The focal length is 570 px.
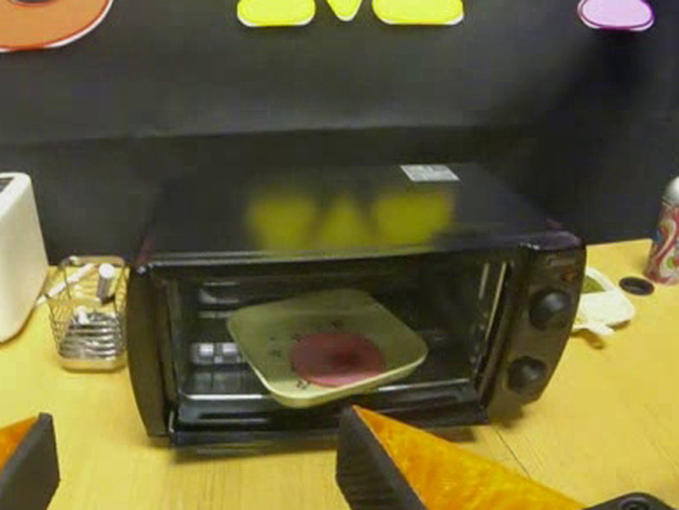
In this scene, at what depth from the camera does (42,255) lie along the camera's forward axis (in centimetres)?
62.9

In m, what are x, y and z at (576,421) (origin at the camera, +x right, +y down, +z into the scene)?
(0.223, 0.173, 0.456)

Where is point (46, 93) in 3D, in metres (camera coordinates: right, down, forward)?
(-0.403, -0.254, 0.666)

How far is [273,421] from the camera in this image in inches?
16.39

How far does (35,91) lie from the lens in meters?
0.661

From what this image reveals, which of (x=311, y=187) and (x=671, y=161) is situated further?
(x=671, y=161)

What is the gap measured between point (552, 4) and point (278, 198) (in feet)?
2.105

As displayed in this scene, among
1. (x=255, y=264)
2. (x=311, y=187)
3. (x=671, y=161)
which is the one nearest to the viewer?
(x=255, y=264)

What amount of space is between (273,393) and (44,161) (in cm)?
53.5

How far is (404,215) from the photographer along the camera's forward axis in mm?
424

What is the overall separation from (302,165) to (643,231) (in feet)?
2.263

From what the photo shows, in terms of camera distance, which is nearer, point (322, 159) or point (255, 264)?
point (255, 264)

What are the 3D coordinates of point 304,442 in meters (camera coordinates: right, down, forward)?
(-0.022, 0.175, 0.436)

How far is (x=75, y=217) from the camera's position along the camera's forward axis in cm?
74.1

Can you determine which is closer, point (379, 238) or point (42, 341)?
point (379, 238)

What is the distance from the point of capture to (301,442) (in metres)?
0.436

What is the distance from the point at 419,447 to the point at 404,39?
0.752 meters

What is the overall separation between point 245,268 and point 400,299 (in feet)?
0.807

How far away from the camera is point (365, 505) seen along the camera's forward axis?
128 mm

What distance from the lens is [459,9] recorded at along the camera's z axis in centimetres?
77.9

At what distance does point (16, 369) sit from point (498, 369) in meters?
0.440

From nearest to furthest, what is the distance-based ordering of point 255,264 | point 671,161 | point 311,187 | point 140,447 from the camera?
point 255,264, point 140,447, point 311,187, point 671,161

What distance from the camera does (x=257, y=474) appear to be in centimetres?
39.9
